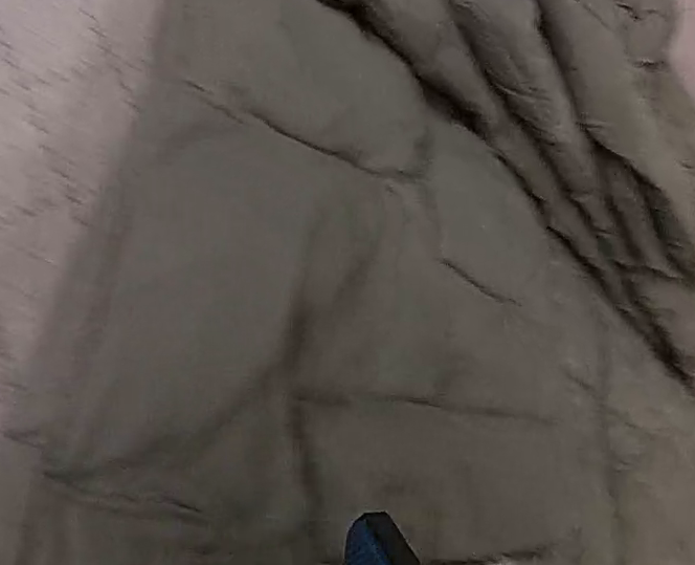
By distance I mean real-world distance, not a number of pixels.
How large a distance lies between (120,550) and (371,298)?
94 millimetres

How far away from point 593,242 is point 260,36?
250mm

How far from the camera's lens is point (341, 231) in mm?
165

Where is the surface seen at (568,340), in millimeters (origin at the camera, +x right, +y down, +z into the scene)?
(104, 24, 287)

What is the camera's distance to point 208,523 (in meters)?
0.115

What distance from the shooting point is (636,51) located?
0.335 m

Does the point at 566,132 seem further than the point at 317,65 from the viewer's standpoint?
Yes

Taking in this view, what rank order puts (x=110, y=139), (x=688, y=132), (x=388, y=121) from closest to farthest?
(x=110, y=139) → (x=388, y=121) → (x=688, y=132)

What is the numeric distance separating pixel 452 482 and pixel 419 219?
0.081 m

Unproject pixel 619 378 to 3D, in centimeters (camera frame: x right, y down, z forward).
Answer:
(15.2, 4.7, 33.1)

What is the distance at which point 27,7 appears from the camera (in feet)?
0.526

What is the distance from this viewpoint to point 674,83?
1.375 ft

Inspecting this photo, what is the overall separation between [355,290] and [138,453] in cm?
7.6

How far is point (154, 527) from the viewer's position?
10.6 cm

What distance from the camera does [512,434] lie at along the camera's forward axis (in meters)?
0.207

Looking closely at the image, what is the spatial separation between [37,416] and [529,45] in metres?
0.248

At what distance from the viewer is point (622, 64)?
0.290m

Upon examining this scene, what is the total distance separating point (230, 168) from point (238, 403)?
0.175 feet

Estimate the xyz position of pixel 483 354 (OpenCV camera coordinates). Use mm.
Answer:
(45, 22, 209)

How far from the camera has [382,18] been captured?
0.751 ft

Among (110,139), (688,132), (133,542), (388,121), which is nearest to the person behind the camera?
(133,542)

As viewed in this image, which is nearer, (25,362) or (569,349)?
(25,362)

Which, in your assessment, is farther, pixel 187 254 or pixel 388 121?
pixel 388 121
